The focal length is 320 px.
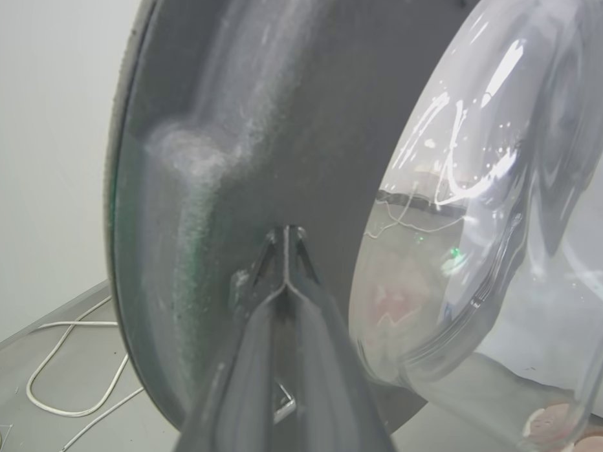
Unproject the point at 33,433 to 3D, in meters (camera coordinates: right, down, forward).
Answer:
(-0.531, 0.413, 0.594)

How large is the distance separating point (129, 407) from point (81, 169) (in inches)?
21.94

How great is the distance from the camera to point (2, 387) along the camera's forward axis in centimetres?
68.4

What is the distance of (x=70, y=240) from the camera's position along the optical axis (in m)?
0.805

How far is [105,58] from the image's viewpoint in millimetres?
698

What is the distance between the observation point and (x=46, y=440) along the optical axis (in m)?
0.581

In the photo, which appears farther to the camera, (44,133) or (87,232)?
(87,232)

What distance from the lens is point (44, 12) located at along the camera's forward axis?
1.943ft

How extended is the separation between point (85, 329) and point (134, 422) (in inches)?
13.73

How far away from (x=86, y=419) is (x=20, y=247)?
43.0 cm

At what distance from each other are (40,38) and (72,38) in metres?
0.062

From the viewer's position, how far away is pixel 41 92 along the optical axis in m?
0.641

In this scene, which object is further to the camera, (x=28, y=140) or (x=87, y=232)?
(x=87, y=232)

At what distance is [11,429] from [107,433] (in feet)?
0.709

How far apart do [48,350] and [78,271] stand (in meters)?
0.208

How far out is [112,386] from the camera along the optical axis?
0.672m

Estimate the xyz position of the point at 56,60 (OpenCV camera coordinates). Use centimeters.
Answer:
(-52.7, -35.7, 64.1)

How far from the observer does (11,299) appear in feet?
2.449

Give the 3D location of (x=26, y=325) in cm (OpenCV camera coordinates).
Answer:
(-71.9, 26.2, 79.2)

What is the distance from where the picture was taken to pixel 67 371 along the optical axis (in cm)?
71.3
